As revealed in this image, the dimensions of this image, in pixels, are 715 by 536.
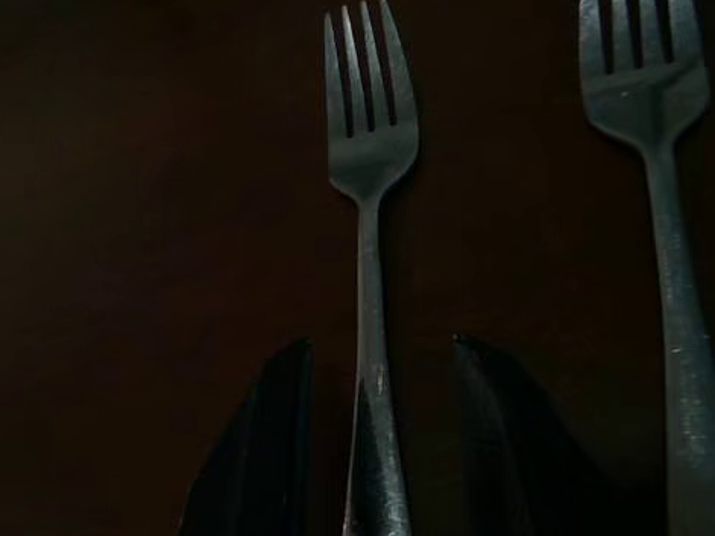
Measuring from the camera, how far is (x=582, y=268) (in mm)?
111

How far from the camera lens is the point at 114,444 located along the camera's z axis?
138 mm

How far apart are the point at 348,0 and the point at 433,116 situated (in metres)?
0.06

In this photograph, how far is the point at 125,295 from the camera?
15.9 centimetres

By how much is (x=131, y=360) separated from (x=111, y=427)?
0.054 ft

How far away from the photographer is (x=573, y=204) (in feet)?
0.39

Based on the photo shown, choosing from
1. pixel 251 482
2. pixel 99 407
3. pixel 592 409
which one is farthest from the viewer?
pixel 99 407

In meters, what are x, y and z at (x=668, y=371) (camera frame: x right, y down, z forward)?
(0.049, 0.016, 0.099)

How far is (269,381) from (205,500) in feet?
0.08

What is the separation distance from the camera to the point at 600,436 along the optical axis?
98 mm

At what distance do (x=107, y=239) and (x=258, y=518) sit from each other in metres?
0.13

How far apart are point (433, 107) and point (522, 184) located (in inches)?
1.17

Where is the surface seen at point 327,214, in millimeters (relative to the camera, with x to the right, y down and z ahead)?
(-7, -12, 138)

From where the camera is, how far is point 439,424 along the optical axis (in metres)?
0.11

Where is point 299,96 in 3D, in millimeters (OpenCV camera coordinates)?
(-16, -46, 166)

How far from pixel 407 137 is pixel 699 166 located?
0.184 ft

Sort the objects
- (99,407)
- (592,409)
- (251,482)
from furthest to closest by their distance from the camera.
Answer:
(99,407) → (592,409) → (251,482)

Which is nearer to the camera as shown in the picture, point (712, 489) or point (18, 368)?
point (712, 489)

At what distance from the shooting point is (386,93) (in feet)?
0.48

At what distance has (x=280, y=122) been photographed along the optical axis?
0.541ft

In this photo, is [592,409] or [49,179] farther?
[49,179]

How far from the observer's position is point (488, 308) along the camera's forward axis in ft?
0.37

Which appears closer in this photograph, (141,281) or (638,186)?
(638,186)
